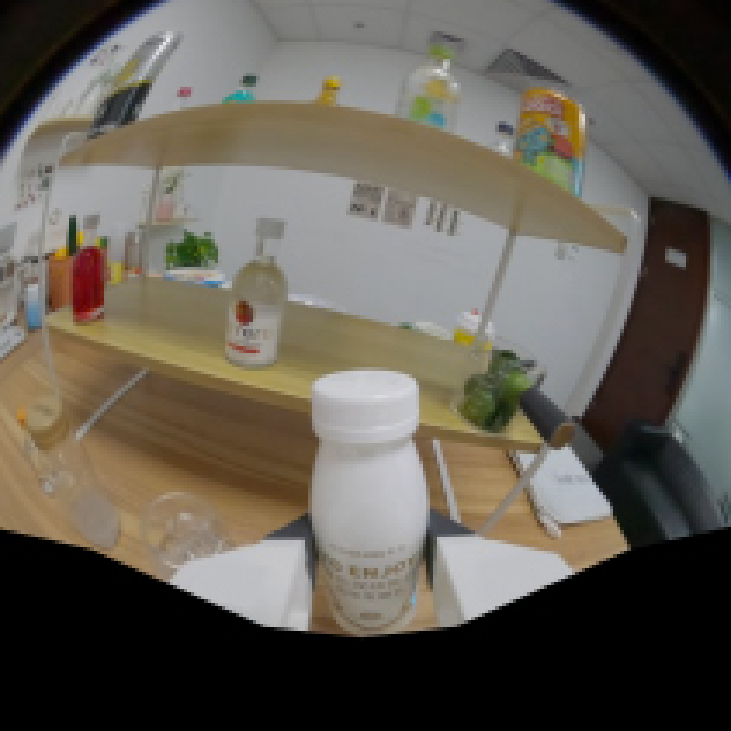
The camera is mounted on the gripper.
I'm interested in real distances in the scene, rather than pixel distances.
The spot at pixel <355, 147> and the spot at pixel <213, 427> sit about 34.6cm from each other.
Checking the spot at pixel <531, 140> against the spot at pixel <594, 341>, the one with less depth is the spot at pixel <531, 140>.
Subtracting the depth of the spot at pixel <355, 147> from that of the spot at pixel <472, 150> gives -4.6cm.
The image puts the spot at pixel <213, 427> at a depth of 34.6cm.
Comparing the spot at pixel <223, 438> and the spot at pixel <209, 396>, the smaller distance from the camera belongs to the spot at pixel <223, 438>.
